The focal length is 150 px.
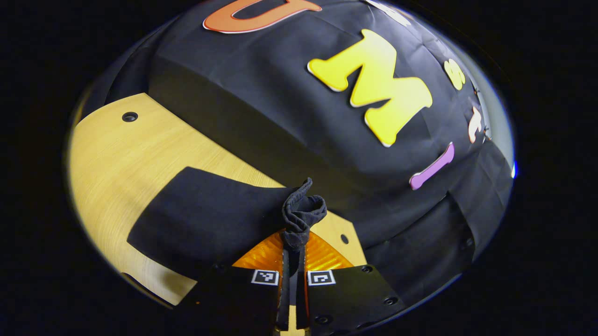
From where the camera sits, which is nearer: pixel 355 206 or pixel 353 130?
pixel 353 130

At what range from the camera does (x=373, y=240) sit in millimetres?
719

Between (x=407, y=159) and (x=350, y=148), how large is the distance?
22.7 centimetres

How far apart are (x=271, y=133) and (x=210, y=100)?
0.630 ft

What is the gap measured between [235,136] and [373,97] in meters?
0.37

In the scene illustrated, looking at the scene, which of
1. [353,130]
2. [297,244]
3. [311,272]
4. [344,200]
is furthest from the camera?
[344,200]

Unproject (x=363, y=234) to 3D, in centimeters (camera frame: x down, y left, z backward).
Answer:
(38.5, -34.5, -66.8)

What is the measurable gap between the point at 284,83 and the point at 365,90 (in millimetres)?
189

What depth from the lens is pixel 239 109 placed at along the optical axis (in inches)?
12.14

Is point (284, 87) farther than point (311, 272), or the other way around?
point (284, 87)

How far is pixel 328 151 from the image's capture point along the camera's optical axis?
0.38m

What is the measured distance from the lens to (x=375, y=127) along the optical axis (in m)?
0.34

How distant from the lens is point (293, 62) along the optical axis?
248 mm

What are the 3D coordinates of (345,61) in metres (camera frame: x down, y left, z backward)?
(-0.285, -0.110, -0.243)

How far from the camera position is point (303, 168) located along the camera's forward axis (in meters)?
0.41

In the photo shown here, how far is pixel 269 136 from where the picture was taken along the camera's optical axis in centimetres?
35.6

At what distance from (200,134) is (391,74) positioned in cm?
55.8

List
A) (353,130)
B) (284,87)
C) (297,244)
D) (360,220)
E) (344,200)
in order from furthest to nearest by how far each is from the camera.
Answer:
1. (360,220)
2. (344,200)
3. (353,130)
4. (284,87)
5. (297,244)

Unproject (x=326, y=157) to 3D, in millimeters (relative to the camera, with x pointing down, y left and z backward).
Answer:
(-38, -75, -387)

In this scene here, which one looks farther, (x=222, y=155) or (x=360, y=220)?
(x=360, y=220)

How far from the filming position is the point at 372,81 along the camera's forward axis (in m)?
0.27

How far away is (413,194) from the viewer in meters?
0.51

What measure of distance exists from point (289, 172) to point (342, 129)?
196mm
